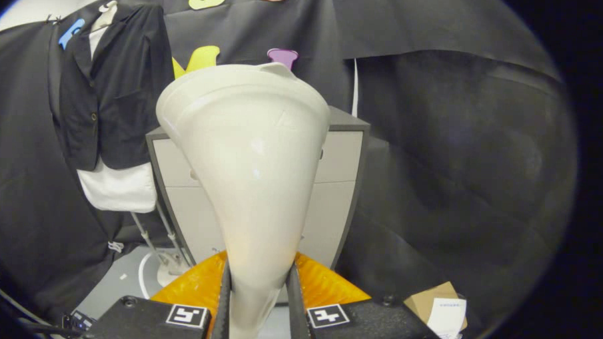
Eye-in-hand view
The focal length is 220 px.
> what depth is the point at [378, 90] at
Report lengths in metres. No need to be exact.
Looks like 0.87 metres.
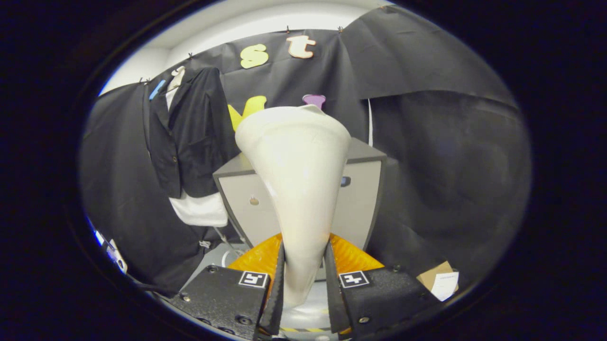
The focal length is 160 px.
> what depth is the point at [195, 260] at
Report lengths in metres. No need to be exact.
Looks like 1.08 metres.
